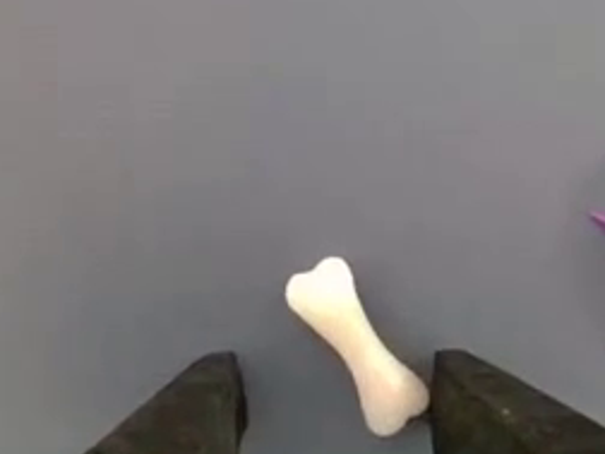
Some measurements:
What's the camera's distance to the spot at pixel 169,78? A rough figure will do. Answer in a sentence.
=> The depth at the spot at pixel 169,78 is 11 cm.
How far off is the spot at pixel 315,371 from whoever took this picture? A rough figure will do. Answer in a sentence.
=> The distance from the camera to the spot at pixel 315,371 is 11 cm.
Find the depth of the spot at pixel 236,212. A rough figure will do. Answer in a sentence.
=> The depth at the spot at pixel 236,212 is 11 cm.
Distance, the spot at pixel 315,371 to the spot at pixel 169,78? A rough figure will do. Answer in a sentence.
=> The estimated distance from the spot at pixel 169,78 to the spot at pixel 315,371 is 5 cm.
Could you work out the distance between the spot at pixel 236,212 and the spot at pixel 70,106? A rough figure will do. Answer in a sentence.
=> The straight-line distance between the spot at pixel 236,212 and the spot at pixel 70,106 is 3 cm.
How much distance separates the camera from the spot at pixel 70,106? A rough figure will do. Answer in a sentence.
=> Along the camera's viewing axis, the spot at pixel 70,106 is 11 cm out.
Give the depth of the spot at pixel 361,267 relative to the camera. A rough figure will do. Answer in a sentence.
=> The spot at pixel 361,267 is at a depth of 11 cm.
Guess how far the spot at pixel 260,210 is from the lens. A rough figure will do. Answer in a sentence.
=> By my estimate, the spot at pixel 260,210 is 11 cm from the camera.
